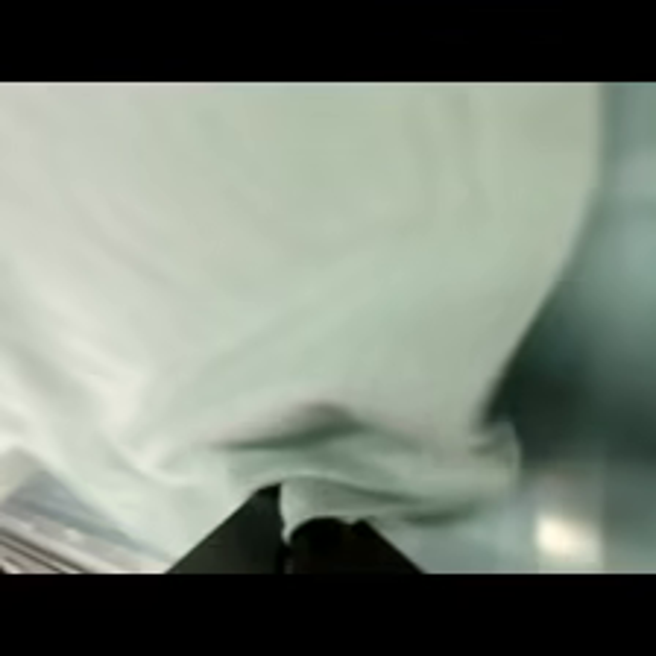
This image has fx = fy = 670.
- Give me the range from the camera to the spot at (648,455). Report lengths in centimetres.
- It's about 12.5 centimetres away.
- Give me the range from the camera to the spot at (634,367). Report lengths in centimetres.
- It's about 11.5 centimetres away.
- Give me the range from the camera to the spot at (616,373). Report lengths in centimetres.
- It's about 11.8 centimetres away.
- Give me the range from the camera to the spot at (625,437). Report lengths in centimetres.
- It's about 12.6 centimetres away.
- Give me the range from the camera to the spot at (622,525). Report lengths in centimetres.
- It's about 14.1 centimetres away.
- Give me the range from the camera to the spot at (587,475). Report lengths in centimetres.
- It's about 13.8 centimetres away.
